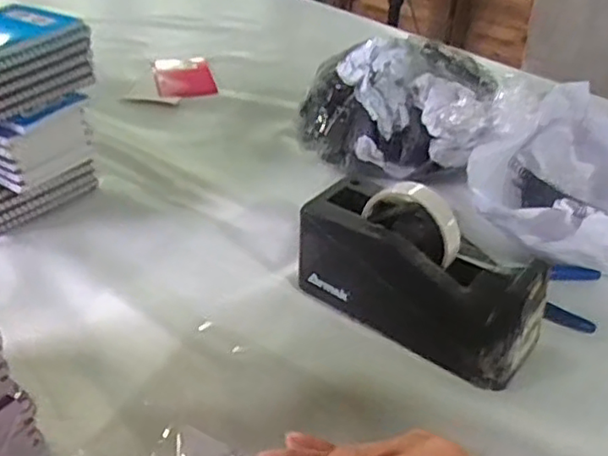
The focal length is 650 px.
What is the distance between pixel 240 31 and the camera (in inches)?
42.54

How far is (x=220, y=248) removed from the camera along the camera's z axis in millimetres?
628

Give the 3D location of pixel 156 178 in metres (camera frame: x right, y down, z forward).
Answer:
(-0.157, -0.052, 0.715)

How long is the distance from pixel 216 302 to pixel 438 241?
19.7 centimetres

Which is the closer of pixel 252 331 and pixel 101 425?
pixel 101 425

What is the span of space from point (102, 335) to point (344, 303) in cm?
20.0

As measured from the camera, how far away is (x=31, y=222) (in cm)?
64.7

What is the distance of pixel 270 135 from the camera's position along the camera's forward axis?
0.793 metres

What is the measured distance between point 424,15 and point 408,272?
191.7 centimetres

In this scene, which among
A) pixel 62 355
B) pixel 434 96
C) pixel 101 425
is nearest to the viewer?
pixel 101 425

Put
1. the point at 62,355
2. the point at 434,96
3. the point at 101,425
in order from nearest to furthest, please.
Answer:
the point at 101,425 → the point at 62,355 → the point at 434,96

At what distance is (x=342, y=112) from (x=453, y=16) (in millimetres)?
1759

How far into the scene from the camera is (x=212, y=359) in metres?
0.515

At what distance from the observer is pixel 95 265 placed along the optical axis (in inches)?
23.70

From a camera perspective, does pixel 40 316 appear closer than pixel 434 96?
Yes

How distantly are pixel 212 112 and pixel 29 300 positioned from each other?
37.8cm

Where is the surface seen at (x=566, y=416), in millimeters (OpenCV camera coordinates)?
(199, 143, 474)

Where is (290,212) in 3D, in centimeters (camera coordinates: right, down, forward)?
(-1.2, -1.4, 66.0)

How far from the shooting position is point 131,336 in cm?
53.1

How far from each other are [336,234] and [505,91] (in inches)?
10.54

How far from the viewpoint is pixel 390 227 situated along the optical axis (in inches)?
20.36

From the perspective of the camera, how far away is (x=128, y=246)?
0.621 metres

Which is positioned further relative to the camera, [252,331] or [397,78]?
[397,78]
